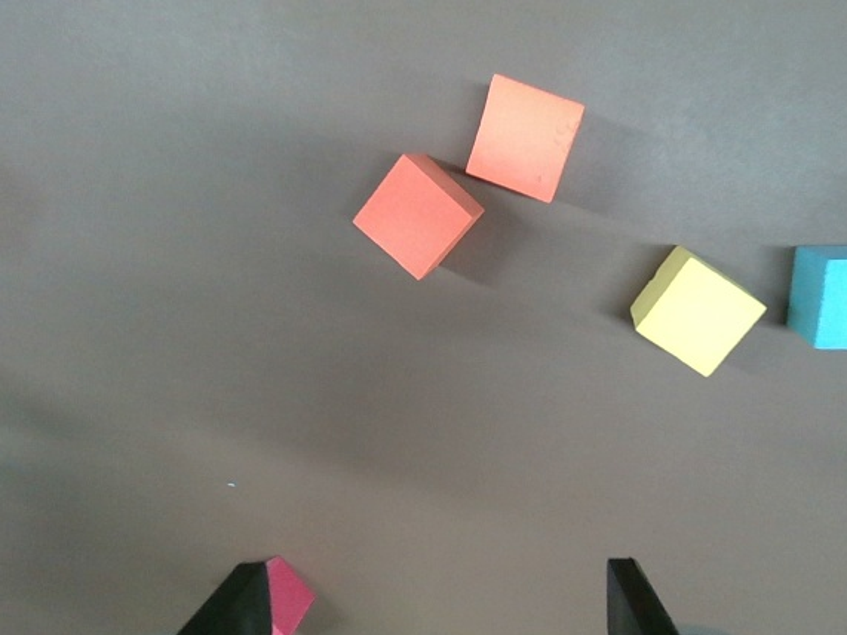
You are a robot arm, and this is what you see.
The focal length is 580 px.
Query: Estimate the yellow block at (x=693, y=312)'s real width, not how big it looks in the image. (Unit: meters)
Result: 0.072 m.
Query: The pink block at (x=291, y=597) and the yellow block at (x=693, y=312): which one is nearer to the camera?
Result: The yellow block.
